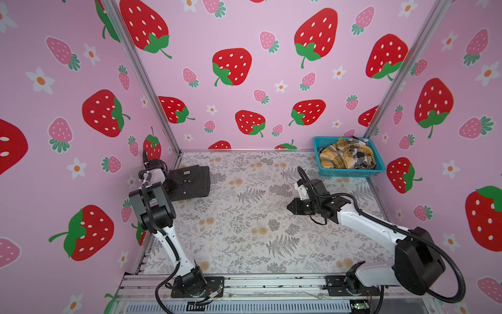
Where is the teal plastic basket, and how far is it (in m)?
(326, 172), 1.055 m
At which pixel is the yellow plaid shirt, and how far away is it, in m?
(338, 155), 1.056 m
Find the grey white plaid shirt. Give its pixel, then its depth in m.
(362, 161), 1.015 m
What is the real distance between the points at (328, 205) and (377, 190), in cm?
66.2
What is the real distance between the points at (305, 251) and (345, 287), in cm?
19.3
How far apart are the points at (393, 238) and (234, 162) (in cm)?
88.8
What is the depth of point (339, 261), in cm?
82.0
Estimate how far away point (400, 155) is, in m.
0.91
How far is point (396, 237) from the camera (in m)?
0.46
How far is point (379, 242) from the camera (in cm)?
49.6
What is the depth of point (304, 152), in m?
1.24
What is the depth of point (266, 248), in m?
0.85
